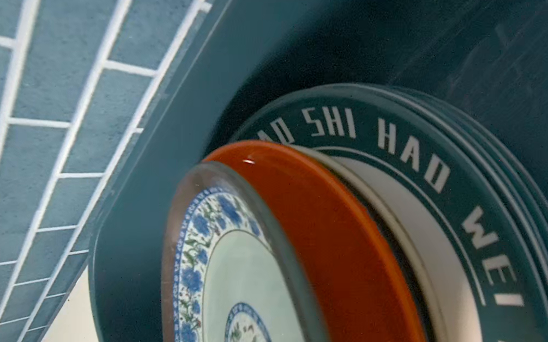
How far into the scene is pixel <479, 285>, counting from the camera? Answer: 10.0 centimeters
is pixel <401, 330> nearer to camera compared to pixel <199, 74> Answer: yes
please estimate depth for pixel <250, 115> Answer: 17.7 centimeters
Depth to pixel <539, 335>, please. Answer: 8.2 centimeters
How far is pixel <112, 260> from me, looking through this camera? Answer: 23.0 centimeters
